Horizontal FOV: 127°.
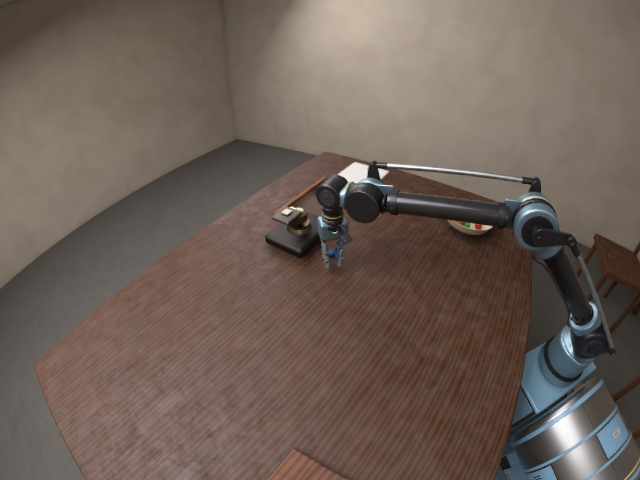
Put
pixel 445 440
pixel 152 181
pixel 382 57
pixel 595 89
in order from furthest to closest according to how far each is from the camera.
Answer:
pixel 152 181
pixel 382 57
pixel 595 89
pixel 445 440

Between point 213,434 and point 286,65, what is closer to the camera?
point 213,434

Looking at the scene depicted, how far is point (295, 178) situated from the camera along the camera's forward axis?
4.913 ft

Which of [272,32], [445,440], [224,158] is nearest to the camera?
[445,440]

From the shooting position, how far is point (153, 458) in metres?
0.47

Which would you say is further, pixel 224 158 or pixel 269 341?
pixel 224 158

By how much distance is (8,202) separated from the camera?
1675 mm

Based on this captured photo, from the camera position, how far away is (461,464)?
463mm

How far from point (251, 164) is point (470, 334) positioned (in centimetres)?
324.6

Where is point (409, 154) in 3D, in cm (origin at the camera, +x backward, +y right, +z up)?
(-290.2, 96.0, 91.7)

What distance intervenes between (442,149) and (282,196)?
2.06m

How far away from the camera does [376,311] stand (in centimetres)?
83.3

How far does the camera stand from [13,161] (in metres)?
1.61

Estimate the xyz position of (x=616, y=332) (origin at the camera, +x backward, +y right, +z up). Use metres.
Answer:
(-1.327, 2.350, -0.733)

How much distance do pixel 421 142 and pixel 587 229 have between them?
203.6 centimetres

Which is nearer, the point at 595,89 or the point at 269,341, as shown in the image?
the point at 269,341

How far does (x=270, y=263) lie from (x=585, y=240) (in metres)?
3.16

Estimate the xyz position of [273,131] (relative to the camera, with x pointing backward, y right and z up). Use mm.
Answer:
(-3784, -646, 1508)

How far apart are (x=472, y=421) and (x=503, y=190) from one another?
2.62 meters

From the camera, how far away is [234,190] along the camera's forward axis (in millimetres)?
2947

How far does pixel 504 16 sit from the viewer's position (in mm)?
1563

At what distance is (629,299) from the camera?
60.17 inches

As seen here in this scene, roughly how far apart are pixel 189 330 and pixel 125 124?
122.44 inches
